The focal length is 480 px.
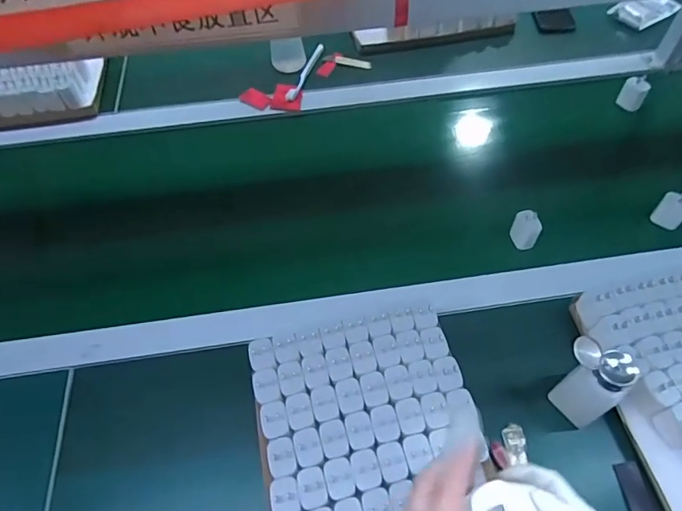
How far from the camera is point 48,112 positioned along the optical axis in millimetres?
942

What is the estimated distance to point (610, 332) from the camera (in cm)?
58.3

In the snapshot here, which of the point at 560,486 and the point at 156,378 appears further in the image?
the point at 156,378

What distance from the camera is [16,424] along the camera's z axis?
2.096 feet

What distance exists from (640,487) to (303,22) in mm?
602

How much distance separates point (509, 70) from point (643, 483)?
76.7 centimetres

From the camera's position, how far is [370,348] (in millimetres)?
593

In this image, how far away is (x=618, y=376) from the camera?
0.482 metres

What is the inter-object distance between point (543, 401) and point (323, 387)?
0.285 meters

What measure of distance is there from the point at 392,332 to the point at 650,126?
0.831 meters

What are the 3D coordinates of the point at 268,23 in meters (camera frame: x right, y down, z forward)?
(-0.052, -0.168, 0.350)

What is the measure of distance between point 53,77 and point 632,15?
1.147 meters

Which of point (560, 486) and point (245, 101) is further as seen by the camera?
point (245, 101)

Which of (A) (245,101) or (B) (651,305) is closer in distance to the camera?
(B) (651,305)

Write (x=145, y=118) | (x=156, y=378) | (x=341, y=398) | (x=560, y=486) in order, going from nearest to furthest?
(x=560, y=486) < (x=341, y=398) < (x=156, y=378) < (x=145, y=118)

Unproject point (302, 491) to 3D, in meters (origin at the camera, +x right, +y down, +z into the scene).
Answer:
(-0.041, 0.252, 0.512)

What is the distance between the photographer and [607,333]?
58.7cm

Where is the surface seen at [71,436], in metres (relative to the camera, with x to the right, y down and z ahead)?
(-0.347, 0.234, 0.633)

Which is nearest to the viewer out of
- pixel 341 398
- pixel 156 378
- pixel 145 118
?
pixel 341 398

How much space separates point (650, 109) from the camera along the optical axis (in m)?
1.007

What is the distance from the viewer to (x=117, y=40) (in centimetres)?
34.9

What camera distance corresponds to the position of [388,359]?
0.586 meters

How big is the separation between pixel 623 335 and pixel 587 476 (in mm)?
175
